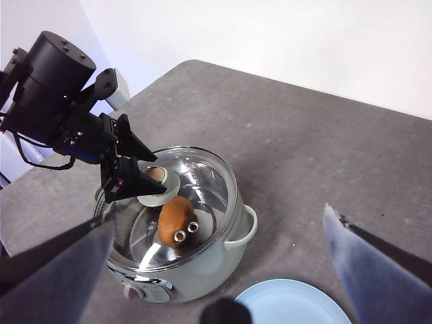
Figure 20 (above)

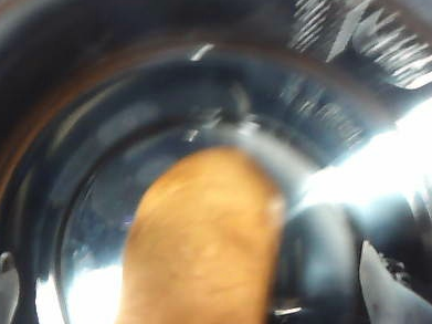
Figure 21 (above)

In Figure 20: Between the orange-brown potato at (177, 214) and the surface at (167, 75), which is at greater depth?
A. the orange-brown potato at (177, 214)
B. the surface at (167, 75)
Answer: B
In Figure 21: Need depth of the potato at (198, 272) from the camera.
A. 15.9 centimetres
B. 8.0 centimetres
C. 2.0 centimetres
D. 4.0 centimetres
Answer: A
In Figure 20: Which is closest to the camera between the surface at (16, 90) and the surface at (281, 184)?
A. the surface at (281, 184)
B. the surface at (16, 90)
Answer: B
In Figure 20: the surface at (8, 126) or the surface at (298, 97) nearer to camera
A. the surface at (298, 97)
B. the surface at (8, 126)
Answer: B
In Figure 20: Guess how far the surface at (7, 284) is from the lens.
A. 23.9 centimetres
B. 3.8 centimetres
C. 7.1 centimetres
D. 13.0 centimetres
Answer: C
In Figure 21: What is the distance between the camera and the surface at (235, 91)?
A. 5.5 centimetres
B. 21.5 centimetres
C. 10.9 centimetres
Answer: B
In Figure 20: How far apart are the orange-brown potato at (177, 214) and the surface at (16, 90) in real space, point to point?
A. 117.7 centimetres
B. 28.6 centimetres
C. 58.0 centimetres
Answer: B
